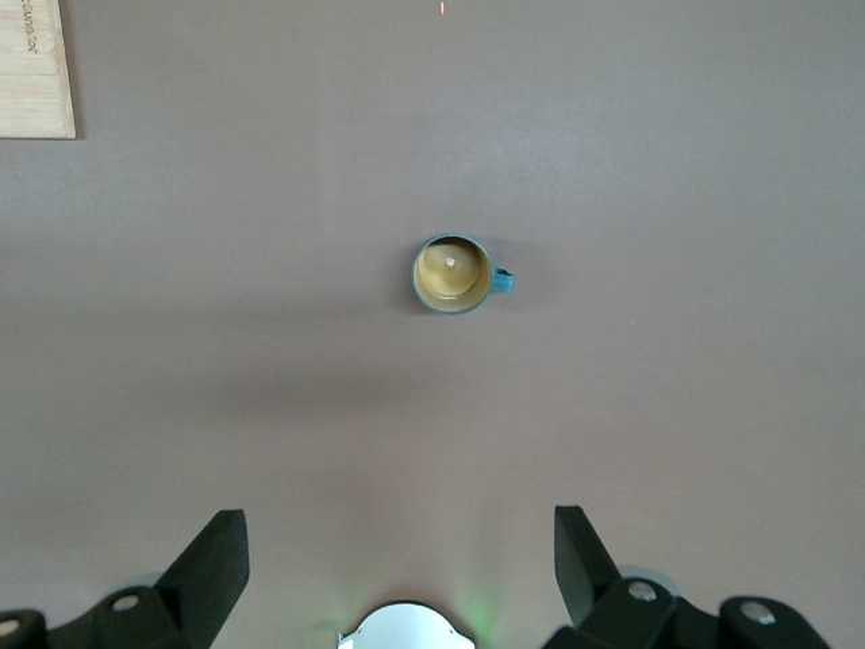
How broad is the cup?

3.8 inches

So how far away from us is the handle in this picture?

23.4 inches

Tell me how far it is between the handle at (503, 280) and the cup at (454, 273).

2.3 inches

